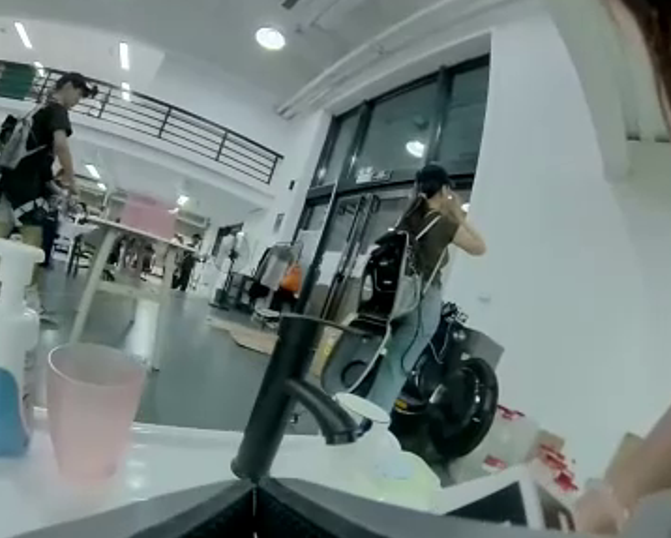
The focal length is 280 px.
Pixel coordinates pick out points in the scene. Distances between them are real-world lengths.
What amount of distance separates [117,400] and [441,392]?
151.1 centimetres

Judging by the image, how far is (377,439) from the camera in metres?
0.302

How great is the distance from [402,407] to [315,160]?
509.2 centimetres

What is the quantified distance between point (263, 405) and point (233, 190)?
6.071 meters

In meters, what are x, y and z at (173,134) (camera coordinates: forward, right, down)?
(4.926, -2.978, -2.856)

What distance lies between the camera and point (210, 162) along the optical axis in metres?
5.329

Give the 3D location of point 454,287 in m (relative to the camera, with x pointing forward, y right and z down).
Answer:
(2.597, 1.069, 0.139)

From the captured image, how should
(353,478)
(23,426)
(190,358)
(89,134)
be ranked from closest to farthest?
(23,426) < (353,478) < (190,358) < (89,134)

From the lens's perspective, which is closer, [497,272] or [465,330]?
[465,330]

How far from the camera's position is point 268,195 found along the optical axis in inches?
242.80

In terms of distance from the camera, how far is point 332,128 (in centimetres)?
582.0

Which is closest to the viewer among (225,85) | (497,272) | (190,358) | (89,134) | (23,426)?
(23,426)

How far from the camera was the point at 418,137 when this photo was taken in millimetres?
4131

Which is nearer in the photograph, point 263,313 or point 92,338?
point 92,338

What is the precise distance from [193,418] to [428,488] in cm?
109.9

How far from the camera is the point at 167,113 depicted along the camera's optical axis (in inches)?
191.57

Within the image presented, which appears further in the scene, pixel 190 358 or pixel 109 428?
pixel 190 358

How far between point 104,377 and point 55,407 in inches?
2.11

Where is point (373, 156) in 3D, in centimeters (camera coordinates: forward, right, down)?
(475.5, 66.0, -182.1)

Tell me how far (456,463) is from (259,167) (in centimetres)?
628.2

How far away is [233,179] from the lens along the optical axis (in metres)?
5.637

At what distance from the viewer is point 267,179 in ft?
20.668

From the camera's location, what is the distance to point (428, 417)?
136.6 centimetres
